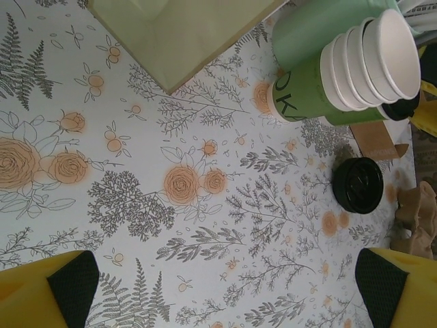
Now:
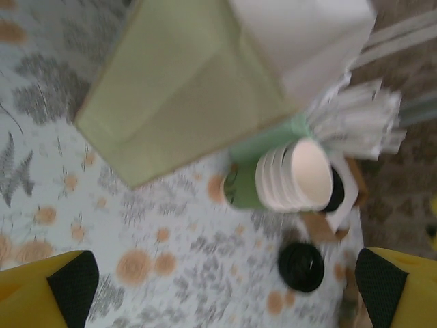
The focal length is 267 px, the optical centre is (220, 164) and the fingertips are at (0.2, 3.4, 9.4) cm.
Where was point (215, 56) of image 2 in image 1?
out of view
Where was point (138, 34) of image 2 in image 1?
out of view
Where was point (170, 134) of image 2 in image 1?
out of view
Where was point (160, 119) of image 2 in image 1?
out of view
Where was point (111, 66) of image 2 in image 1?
out of view
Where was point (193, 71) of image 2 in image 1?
out of view
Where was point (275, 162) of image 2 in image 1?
[351, 45]
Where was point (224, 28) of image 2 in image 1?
out of view
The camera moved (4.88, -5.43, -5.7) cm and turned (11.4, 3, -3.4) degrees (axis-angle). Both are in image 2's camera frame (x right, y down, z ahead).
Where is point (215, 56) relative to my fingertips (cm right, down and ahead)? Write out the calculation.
Match in image 1: out of view, so can't triangulate
Estimated depth: about 15.0 cm
Right of the camera = (x - centre x) * depth / focal length = (215 - 220) * 15.0 / 267 = -0.3 cm
Down from the camera = (y - centre y) * depth / focal length = (56 - 164) * 15.0 / 267 = -6.1 cm
Offset = (right, down, depth) - fingertips = (-0.3, -6.1, 15.0) - (0.2, 3.4, 9.4) = (-0.5, -9.5, 5.6) cm
Is that point where the fingertips would close? no
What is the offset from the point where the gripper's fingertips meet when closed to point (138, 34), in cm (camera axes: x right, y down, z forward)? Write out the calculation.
Match in image 1: out of view, so can't triangulate
Estimated depth: about 17.2 cm
Right of the camera = (x - centre x) * depth / focal length = (138 - 220) * 17.2 / 267 = -5.3 cm
Down from the camera = (y - centre y) * depth / focal length = (34 - 164) * 17.2 / 267 = -8.4 cm
Offset = (right, down, depth) - fingertips = (-5.3, -8.4, 17.2) - (0.2, 3.4, 9.4) = (-5.5, -11.8, 7.8) cm
Is that point where the fingertips would close? no
